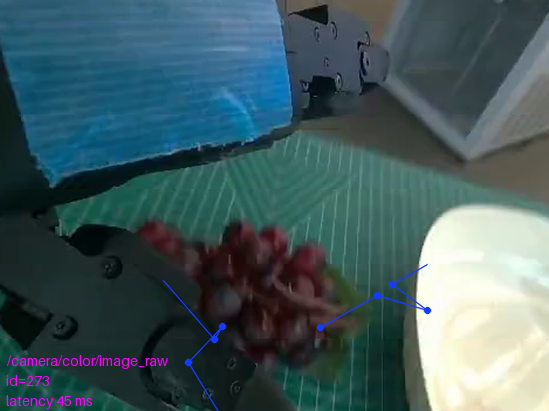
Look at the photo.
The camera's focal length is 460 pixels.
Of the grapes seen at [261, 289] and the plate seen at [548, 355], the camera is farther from the plate.
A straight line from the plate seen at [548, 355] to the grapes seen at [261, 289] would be 0.2 m long.
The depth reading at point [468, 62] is 1.6 m.
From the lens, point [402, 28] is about 1.7 m away.
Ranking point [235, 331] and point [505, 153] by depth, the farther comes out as point [505, 153].
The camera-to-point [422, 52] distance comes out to 1.8 m.
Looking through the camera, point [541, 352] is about 0.3 m away.
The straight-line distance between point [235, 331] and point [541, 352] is 0.2 m.
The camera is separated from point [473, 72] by 1.6 m.
